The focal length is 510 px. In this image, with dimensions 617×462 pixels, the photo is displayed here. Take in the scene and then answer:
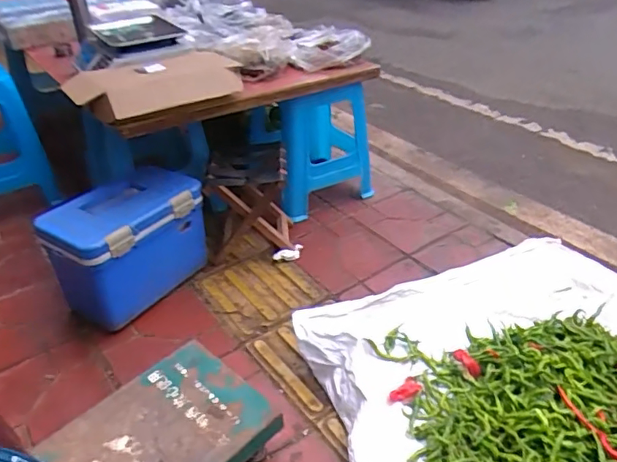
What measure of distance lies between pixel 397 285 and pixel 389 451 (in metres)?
0.460

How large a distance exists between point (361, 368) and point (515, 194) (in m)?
1.054

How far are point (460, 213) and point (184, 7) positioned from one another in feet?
3.534

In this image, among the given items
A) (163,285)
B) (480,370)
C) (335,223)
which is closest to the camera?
(480,370)

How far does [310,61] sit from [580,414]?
1.058 meters

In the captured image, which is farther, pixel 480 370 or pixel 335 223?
pixel 335 223

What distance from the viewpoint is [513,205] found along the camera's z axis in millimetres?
1782

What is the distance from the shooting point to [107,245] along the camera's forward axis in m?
1.165

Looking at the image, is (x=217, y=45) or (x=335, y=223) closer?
(x=217, y=45)

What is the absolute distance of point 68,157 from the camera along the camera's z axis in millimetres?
2010

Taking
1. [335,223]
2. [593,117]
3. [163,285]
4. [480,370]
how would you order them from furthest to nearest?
[593,117], [335,223], [163,285], [480,370]

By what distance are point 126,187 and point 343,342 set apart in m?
0.706

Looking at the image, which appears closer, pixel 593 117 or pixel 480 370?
pixel 480 370

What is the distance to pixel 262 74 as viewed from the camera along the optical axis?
138.9 centimetres

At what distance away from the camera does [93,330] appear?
4.212 feet

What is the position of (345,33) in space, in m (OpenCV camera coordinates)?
(0.103, -0.549, 1.416)

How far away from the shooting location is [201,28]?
5.111ft

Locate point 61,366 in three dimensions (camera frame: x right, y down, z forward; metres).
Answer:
(-0.559, 0.307, 1.152)

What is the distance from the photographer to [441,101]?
2.239 metres

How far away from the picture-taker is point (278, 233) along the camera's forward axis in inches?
59.42

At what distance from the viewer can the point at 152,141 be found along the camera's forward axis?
70.64 inches

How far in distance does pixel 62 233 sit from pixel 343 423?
0.778 m

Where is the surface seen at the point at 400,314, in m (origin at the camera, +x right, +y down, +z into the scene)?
(0.231, 0.209, 1.269)
